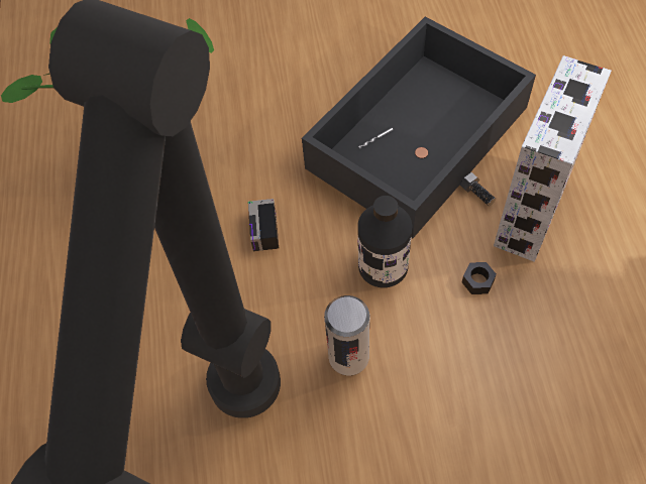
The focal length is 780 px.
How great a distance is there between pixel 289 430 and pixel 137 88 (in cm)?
60.7

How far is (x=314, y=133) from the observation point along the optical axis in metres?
1.118

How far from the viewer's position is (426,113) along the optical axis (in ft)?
3.997

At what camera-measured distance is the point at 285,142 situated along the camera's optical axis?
1206 millimetres

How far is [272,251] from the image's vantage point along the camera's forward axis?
3.642 ft

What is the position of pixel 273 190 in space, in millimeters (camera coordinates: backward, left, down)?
(-1163, 74, -77)

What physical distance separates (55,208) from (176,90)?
28.97 inches

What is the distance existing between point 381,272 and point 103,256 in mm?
579

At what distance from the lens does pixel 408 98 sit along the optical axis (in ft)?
4.052

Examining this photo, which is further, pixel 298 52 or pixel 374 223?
pixel 298 52

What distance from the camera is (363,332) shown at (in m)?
0.908

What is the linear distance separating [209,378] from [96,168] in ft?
1.753

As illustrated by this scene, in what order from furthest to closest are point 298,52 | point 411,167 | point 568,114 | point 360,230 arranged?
point 298,52
point 411,167
point 360,230
point 568,114

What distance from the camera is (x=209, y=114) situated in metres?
1.241

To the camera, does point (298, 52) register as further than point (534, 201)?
Yes

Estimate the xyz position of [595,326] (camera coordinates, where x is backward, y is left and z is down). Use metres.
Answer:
(-1.030, -0.358, 0.111)

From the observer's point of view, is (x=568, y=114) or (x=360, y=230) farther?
(x=360, y=230)

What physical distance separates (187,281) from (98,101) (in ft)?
0.838

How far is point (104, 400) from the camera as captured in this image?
0.515 meters

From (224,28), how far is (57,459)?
960mm

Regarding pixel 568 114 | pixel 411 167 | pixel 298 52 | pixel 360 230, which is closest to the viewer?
pixel 568 114

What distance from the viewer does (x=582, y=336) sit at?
1024 mm

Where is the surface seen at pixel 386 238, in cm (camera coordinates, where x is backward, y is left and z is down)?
(-97.4, -7.8, -0.4)
